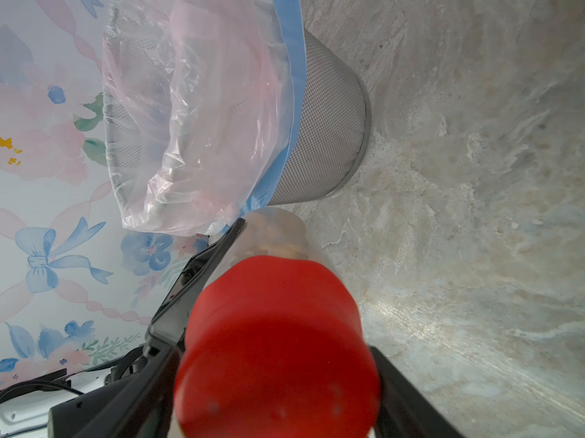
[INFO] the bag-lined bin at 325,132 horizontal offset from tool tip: 5.7 cm to the right
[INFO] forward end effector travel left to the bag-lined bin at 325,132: 23.3 cm
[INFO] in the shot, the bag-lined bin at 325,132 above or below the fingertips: above
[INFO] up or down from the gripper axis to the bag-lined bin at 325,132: up
